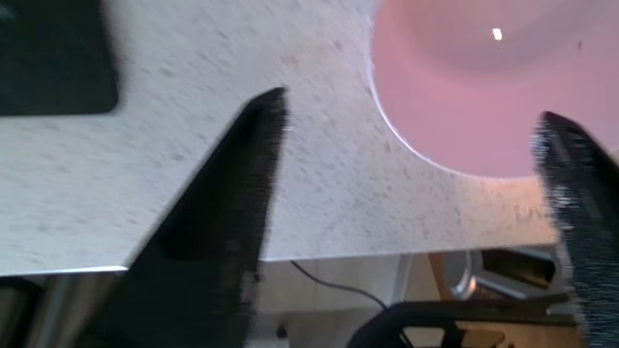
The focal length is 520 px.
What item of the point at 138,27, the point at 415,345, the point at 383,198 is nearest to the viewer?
the point at 138,27

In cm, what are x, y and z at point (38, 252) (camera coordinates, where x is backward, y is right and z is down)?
(-25.3, -12.3, 3.6)

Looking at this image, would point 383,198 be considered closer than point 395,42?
No

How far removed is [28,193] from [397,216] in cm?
16.7

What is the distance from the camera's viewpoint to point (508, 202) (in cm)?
26.9

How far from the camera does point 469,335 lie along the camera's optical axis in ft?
1.154

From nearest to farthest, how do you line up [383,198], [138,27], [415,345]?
1. [138,27]
2. [383,198]
3. [415,345]

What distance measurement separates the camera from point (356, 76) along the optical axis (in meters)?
0.208

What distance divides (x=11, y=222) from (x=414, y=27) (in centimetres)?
19.2

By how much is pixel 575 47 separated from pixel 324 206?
0.135 meters

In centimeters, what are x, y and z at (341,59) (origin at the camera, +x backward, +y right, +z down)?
(-20.2, 1.3, -4.5)

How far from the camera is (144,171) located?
0.228m

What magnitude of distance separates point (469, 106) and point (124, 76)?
0.447 feet

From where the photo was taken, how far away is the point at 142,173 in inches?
9.01

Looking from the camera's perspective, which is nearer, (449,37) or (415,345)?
(449,37)

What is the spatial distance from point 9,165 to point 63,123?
3.2 cm

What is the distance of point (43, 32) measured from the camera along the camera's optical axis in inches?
7.17

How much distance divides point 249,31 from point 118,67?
0.050 metres

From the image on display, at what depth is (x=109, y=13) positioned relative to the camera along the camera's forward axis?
0.598 ft

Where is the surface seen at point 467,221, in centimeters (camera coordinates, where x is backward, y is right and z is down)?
(-27.3, 8.6, 2.6)

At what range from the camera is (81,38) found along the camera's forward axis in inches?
7.30

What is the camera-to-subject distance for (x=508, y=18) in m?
0.195
